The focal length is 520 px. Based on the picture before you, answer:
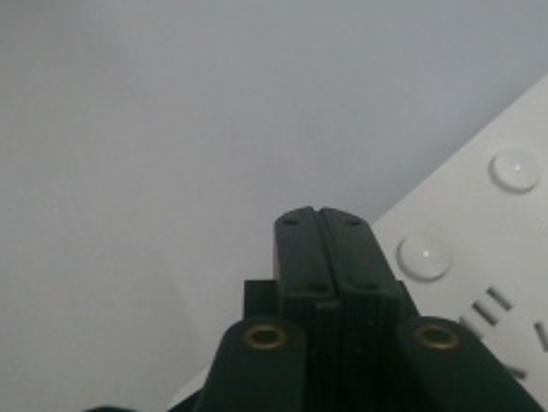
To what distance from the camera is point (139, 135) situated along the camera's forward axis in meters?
0.200

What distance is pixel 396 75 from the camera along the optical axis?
218mm

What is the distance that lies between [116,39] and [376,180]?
12.5 centimetres

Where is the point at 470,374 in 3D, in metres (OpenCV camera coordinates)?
(0.023, 0.020, 0.061)

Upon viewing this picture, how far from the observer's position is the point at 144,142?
199 mm

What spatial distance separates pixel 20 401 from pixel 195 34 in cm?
15.7

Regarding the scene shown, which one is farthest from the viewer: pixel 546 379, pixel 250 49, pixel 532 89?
pixel 250 49

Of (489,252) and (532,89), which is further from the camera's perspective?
(532,89)

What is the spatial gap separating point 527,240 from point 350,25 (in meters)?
0.126

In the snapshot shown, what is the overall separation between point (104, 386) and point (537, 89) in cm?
17.0

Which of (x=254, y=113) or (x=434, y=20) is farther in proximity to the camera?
(x=434, y=20)

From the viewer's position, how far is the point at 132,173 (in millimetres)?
192

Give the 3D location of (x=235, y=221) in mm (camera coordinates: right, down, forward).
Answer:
(-14, 6, 185)

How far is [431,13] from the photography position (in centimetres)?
23.5

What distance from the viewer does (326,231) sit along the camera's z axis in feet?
0.311

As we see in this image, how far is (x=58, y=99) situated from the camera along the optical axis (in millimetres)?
206

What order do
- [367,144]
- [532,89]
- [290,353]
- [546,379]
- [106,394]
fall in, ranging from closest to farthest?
1. [290,353]
2. [546,379]
3. [106,394]
4. [532,89]
5. [367,144]

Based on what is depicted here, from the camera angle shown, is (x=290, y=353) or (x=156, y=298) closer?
(x=290, y=353)

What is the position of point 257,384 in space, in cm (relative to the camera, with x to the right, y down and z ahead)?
(-0.2, 2.1, 6.0)

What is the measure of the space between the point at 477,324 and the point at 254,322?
89mm

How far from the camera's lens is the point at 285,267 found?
0.269 ft

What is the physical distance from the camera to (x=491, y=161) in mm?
163

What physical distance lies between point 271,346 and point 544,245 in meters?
0.113
